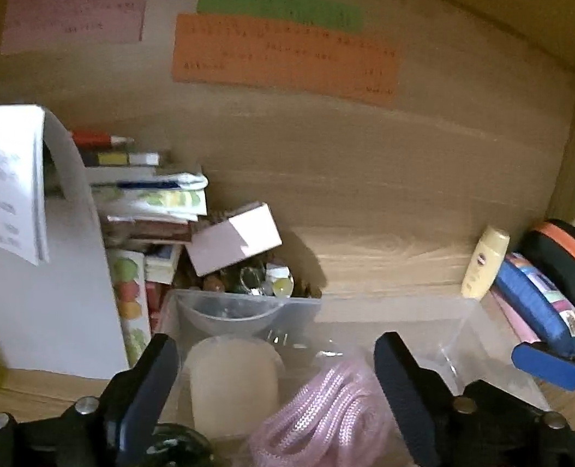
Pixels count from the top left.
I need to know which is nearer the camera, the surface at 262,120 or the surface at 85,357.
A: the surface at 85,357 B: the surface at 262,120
A: the surface at 85,357
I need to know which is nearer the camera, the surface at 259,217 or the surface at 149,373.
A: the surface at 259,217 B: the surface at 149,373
B: the surface at 149,373
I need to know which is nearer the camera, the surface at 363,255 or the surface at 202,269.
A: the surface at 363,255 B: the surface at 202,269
B: the surface at 202,269
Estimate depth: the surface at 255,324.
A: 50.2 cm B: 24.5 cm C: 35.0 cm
B: 24.5 cm
